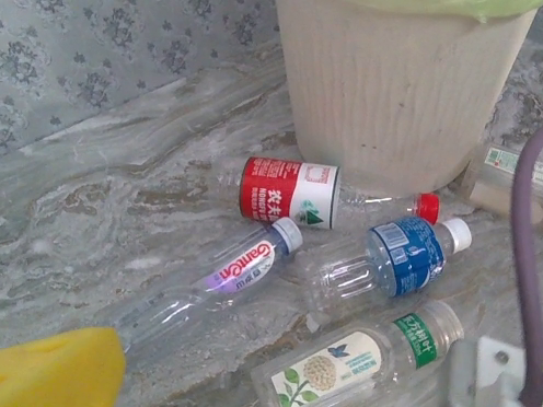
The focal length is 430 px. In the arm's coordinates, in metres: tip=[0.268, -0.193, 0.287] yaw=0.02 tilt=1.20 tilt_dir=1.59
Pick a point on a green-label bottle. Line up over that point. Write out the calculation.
Green-label bottle: at (351, 365)
Where the gripper would land: below the picture
Gap right in the picture ≈ 0.012 m
Gap up in the picture ≈ 0.077 m
Picture right, in the arm's axes = (cos(yaw), sin(yaw)) = (cos(0.02), sin(0.02)) = (1.000, 0.020)
Picture up, in the arm's axes = (-sin(yaw), cos(yaw)) = (-0.020, 1.000)
Move = gap right × picture right + gap up × picture up = 0.012 × (1.000, 0.020) + 0.077 × (-0.020, 1.000) = (0.010, 0.077) m
Target = tip + move = (0.268, -0.193) + (0.010, 0.077) = (0.278, -0.116) m
Length of the move = √(0.010² + 0.077²) = 0.078 m
Already lined up (within 0.02 m)? 0.078 ≥ 0.02, so no
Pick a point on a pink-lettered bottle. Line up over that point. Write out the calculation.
Pink-lettered bottle: at (227, 282)
Where the gripper would land: below the picture
Gap right in the picture ≈ -0.088 m
Gap up in the picture ≈ 0.147 m
Picture right, in the arm's axes = (cos(yaw), sin(yaw)) = (cos(0.02), sin(0.02)) = (1.000, 0.020)
Picture up, in the arm's axes = (-sin(yaw), cos(yaw)) = (-0.020, 1.000)
Move = gap right × picture right + gap up × picture up = -0.088 × (1.000, 0.020) + 0.147 × (-0.020, 1.000) = (-0.091, 0.145) m
Target = tip + move = (0.268, -0.193) + (-0.091, 0.145) = (0.177, -0.048) m
Length of the move = √((-0.091)² + 0.145²) = 0.171 m
Already lined up (within 0.02 m)? 0.171 ≥ 0.02, so no
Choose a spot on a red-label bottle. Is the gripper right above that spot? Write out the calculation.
Red-label bottle: at (285, 190)
Where the gripper would land: below the picture
Gap right in the picture ≈ -0.047 m
Gap up in the picture ≈ 0.239 m
Picture right, in the arm's axes = (cos(yaw), sin(yaw)) = (cos(0.02), sin(0.02)) = (1.000, 0.020)
Picture up, in the arm's axes = (-sin(yaw), cos(yaw)) = (-0.020, 1.000)
Move = gap right × picture right + gap up × picture up = -0.047 × (1.000, 0.020) + 0.239 × (-0.020, 1.000) = (-0.052, 0.238) m
Target = tip + move = (0.268, -0.193) + (-0.052, 0.238) = (0.216, 0.045) m
Length of the move = √((-0.052)² + 0.238²) = 0.244 m
Lined up (within 0.02 m)? 0.244 ≥ 0.02, so no
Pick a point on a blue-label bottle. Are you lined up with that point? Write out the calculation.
Blue-label bottle: at (406, 256)
Where the gripper would land: below the picture
Gap right in the picture ≈ 0.059 m
Gap up in the picture ≈ 0.167 m
Picture right, in the arm's axes = (cos(yaw), sin(yaw)) = (cos(0.02), sin(0.02)) = (1.000, 0.020)
Picture up, in the arm's axes = (-sin(yaw), cos(yaw)) = (-0.020, 1.000)
Move = gap right × picture right + gap up × picture up = 0.059 × (1.000, 0.020) + 0.167 × (-0.020, 1.000) = (0.056, 0.168) m
Target = tip + move = (0.268, -0.193) + (0.056, 0.168) = (0.324, -0.025) m
Length of the move = √(0.056² + 0.168²) = 0.177 m
Lined up (within 0.02 m)? 0.177 ≥ 0.02, so no
